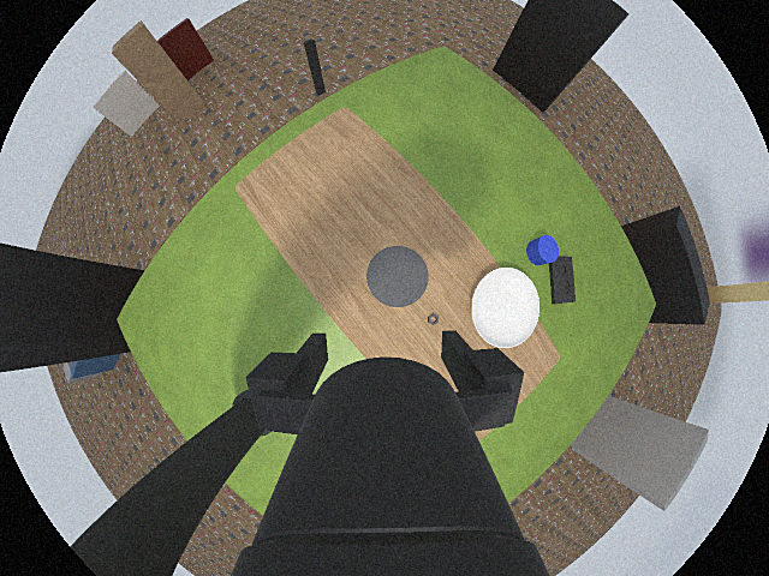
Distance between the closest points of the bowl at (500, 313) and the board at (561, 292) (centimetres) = 6
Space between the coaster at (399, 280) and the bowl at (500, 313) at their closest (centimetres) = 8
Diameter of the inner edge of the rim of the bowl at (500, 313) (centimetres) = 13
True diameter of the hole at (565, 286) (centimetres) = 3
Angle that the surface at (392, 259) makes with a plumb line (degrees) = 90
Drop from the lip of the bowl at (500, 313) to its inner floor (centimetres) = 3
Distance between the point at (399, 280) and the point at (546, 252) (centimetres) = 27
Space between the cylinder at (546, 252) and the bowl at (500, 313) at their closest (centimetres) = 5
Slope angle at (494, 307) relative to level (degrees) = 0
